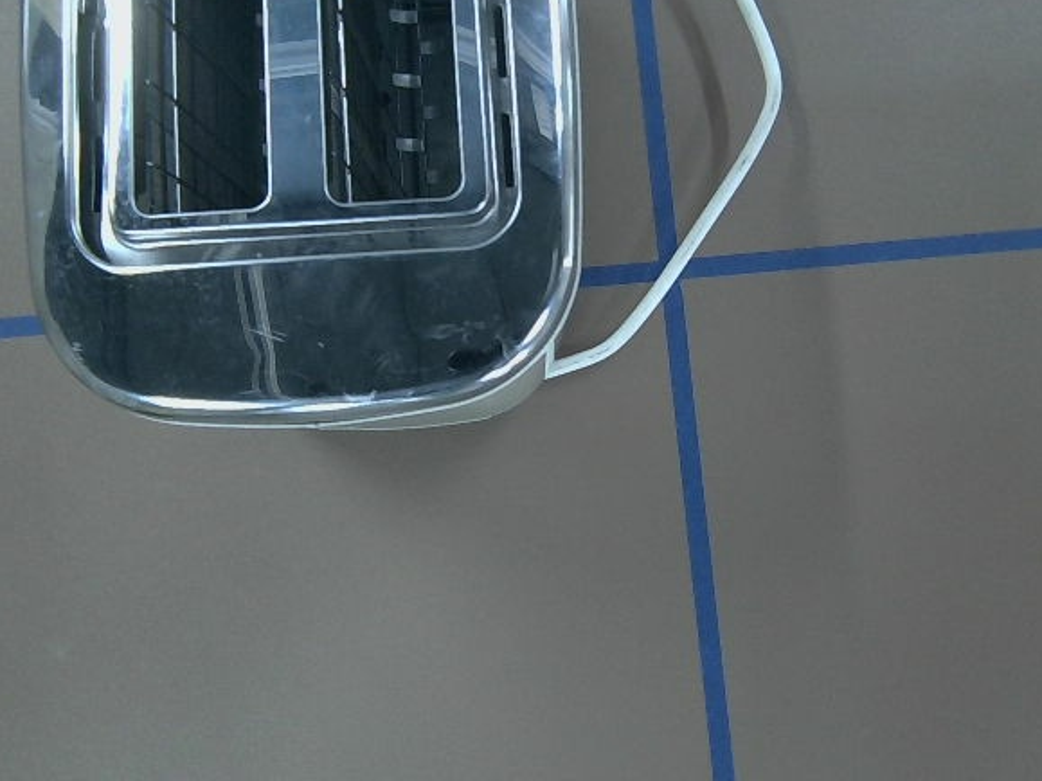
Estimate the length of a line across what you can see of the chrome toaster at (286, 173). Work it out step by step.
Actual span ≈ 15.2 cm
Edges: (24, 173), (580, 173)
Span in pixels = 580 − 24 = 556 px
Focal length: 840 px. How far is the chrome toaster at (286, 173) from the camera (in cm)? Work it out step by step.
Distance from the camera = focal length × actual span / span in pixels = 840 × 15.2 / 556 = 23.0 cm
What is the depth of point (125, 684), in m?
0.391
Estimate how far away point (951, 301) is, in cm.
40.5
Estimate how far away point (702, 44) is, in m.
0.420
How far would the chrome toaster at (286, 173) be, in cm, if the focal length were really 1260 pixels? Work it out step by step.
Distance from the camera = focal length × actual span / span in pixels = 1260 × 15.2 / 556 = 34.4 cm
